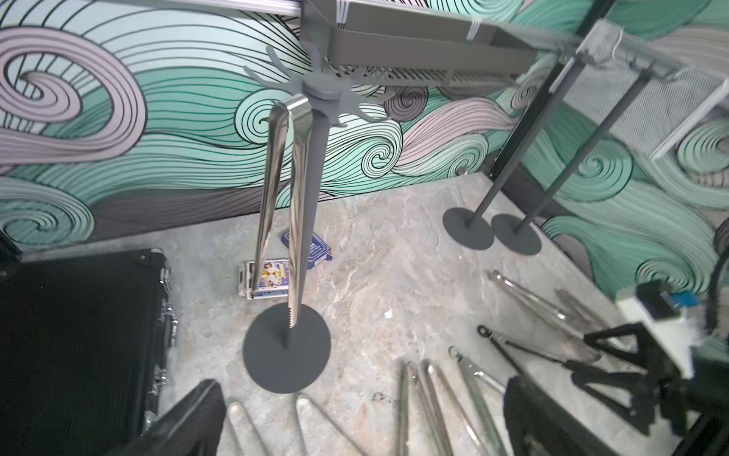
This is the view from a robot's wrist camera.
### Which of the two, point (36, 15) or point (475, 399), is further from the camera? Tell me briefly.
Point (475, 399) sits farther back.

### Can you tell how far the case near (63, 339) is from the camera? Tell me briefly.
About 37.2cm.

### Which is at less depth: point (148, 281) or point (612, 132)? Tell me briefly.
That's point (148, 281).

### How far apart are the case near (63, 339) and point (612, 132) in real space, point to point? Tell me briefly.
Around 103.9cm, point to point.

